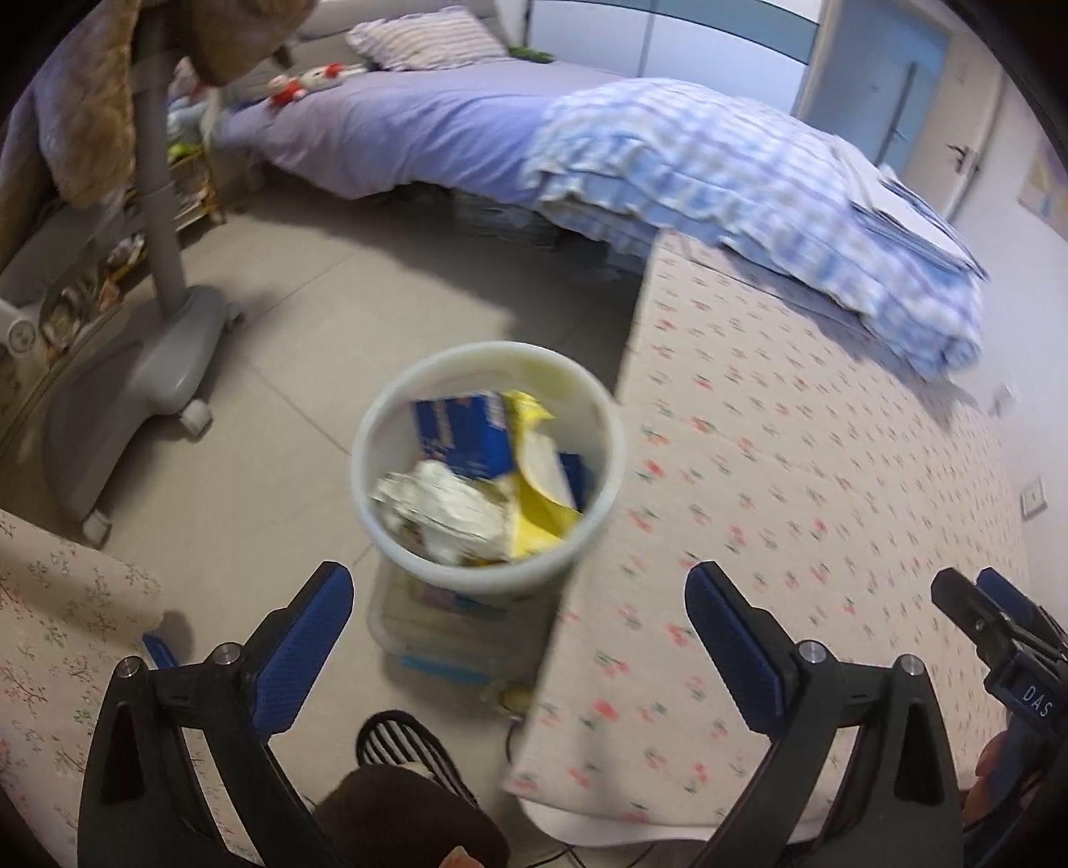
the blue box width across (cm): 5.8
